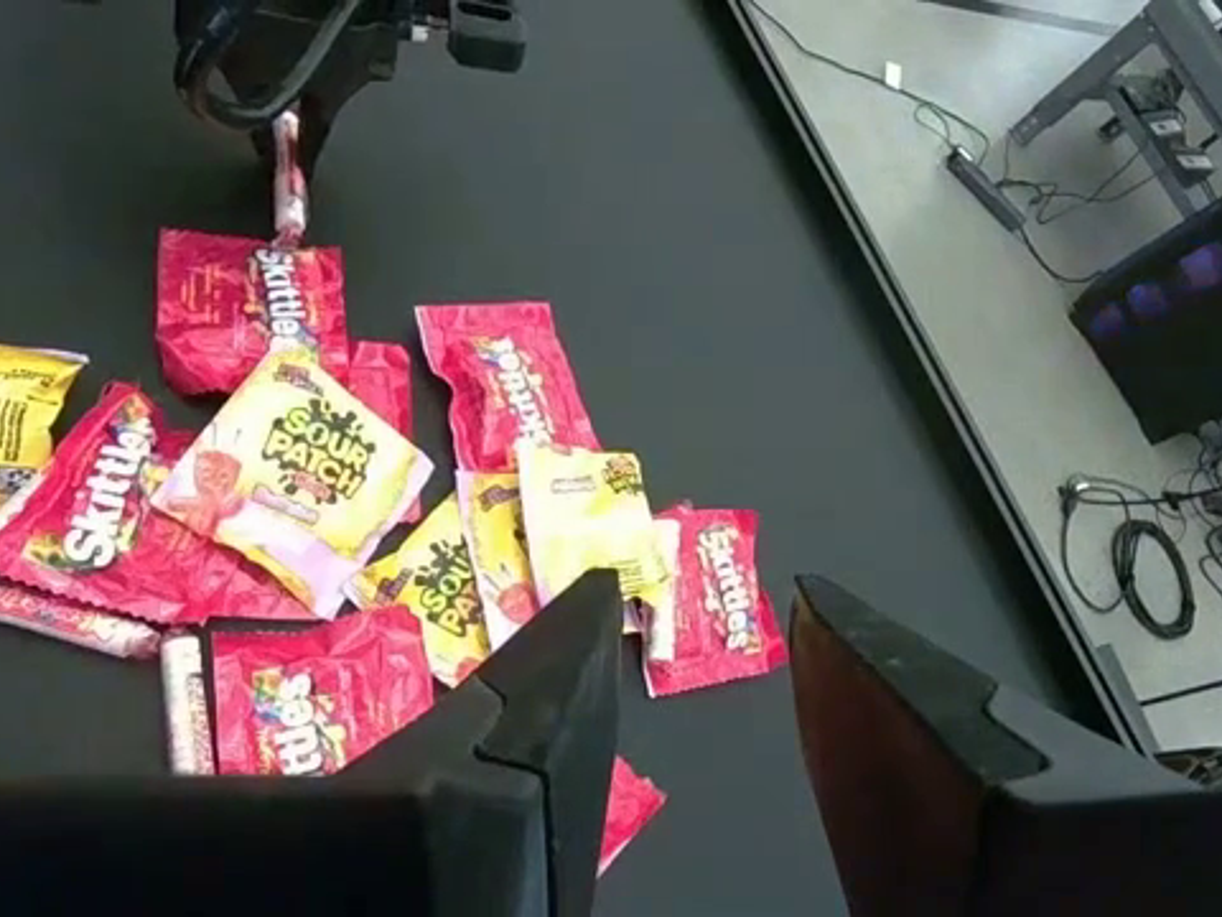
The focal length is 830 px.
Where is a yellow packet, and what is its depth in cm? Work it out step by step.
Pixel: (294, 482)
Edges: (215, 417), (383, 533)
Apparent size = sqrt((383 - 215)^2 + (533 - 417)^2) = 204 px
Real size ≈ 7.4 cm
Depth = focal length * real size / apparent size = 830 * 7.4 / 204 = 30.1 cm
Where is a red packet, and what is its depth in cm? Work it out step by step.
Pixel: (322, 689)
Edges: (218, 712), (432, 677)
Apparent size = sqrt((432 - 218)^2 + (712 - 677)^2) = 217 px
Real size ≈ 7.3 cm
Depth = focal length * real size / apparent size = 830 * 7.3 / 217 = 27.9 cm
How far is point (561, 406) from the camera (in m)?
0.395
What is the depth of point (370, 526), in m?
0.324
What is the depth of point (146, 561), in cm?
27.7
